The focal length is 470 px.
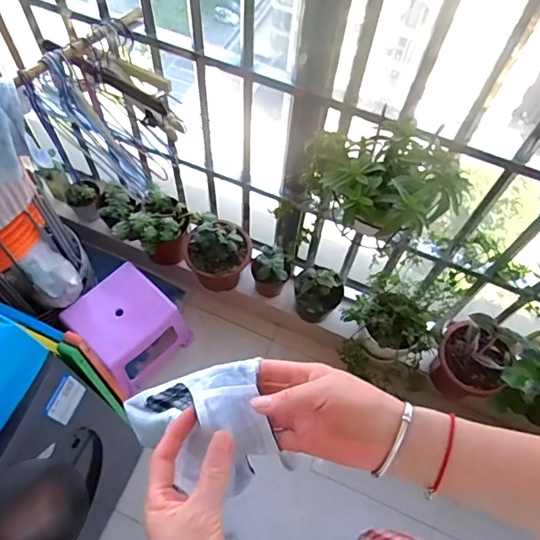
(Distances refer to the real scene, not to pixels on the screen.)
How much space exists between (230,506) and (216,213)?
0.767 metres

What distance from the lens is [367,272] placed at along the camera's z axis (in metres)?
1.321

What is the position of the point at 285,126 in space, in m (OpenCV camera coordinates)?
(0.034, -0.306, 1.001)

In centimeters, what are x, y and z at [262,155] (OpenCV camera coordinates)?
(-1.8, -26.6, 109.2)

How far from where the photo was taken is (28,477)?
81.4 cm

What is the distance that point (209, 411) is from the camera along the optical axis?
1.261 ft

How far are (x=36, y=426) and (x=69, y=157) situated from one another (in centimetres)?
102.4

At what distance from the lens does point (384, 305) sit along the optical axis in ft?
4.129

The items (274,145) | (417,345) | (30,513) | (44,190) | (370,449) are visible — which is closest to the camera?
(370,449)

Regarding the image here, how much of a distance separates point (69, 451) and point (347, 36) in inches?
34.58

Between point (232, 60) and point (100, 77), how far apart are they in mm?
264

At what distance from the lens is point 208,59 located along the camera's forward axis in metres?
0.904

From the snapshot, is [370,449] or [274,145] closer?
[370,449]

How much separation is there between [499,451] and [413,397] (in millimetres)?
1048

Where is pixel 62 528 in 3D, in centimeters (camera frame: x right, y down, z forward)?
(-39.9, 49.6, 90.2)

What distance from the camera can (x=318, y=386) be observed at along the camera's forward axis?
0.362 metres

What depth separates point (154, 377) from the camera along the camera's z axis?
138.8 centimetres

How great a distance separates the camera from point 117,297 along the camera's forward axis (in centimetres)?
124.4

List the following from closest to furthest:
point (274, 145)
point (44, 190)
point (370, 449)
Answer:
1. point (370, 449)
2. point (274, 145)
3. point (44, 190)

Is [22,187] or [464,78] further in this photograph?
[22,187]

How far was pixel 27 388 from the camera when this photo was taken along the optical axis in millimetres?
610

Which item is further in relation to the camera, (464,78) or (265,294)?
(265,294)

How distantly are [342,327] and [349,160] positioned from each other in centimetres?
64.4
